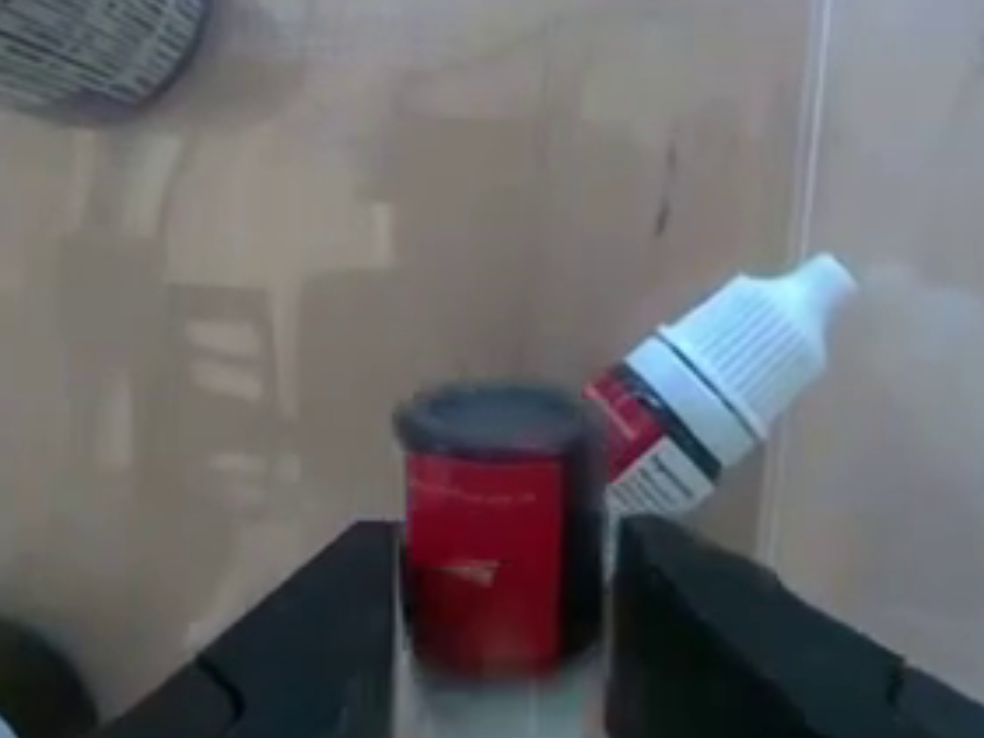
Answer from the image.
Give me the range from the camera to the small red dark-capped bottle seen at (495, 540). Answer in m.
Roughly 0.097m from the viewpoint.
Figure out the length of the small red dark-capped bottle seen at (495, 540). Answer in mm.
It measures roughly 26mm.
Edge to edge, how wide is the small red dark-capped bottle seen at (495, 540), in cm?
1.8cm, roughly.
